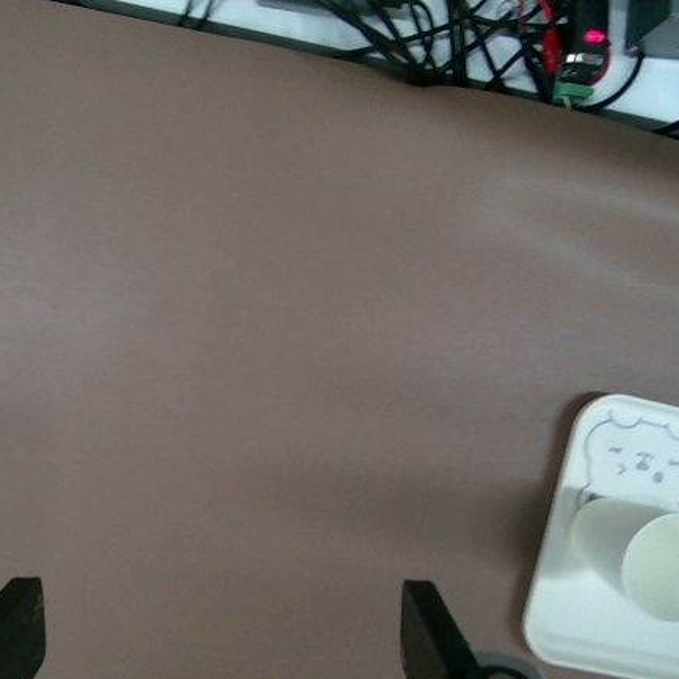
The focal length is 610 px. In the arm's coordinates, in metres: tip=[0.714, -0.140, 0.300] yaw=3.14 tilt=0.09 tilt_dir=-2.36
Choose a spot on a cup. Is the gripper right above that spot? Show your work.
Cup: pixel (665, 557)
Spot straight below the gripper: (223, 454)
Gap right in the picture: about 0.296 m
Gap up in the picture: about -0.069 m
Picture right, in the arm's axes = (cos(yaw), sin(yaw)) = (cos(3.14), sin(3.14)) = (-1.000, 0.002)
Picture up, in the arm's axes = (-sin(yaw), cos(yaw)) = (-0.002, -1.000)
Move = gap right * picture right + gap up * picture up = 0.296 * (-1.000, 0.002) + (-0.069) * (-0.002, -1.000) = (-0.296, 0.070) m
Target = tip + move = (0.714, -0.140) + (-0.296, 0.070) = (0.418, -0.070) m
Distance to move = sqrt((-0.296)^2 + 0.070^2) = 0.304 m
Lined up (within 0.02 m)? 0.304 >= 0.02, so no
